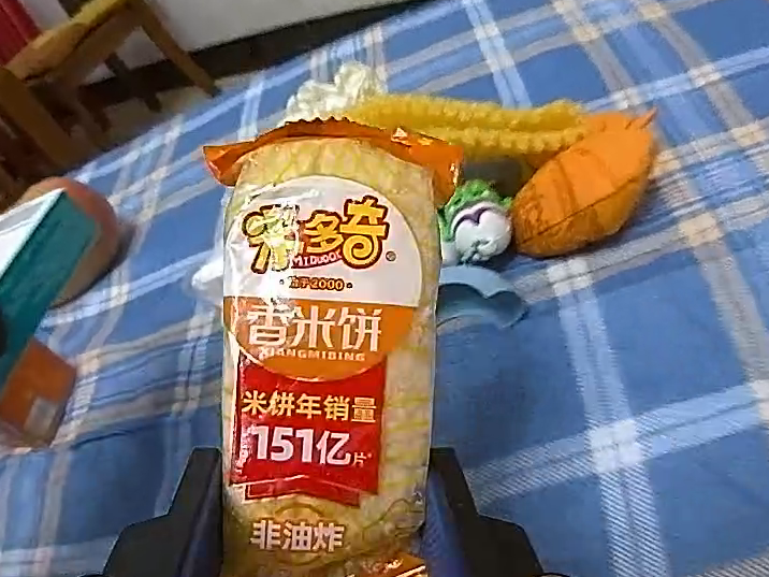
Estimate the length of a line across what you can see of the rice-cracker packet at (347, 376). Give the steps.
Physical size ≈ 3.6 cm
Edges: (222, 378), (433, 375)
Size in pixels = √((433 - 222)² + (378 - 375)²) = 211 px
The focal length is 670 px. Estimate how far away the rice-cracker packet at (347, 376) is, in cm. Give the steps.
Distance = focal length × physical size / size in pixels = 670 × 3.6 / 211 = 11.4 cm
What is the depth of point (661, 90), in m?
0.25
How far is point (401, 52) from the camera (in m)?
0.37
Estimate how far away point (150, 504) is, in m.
0.23
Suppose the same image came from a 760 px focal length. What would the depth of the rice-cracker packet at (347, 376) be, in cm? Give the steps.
Distance = focal length × physical size / size in pixels = 760 × 3.6 / 211 = 13.0 cm
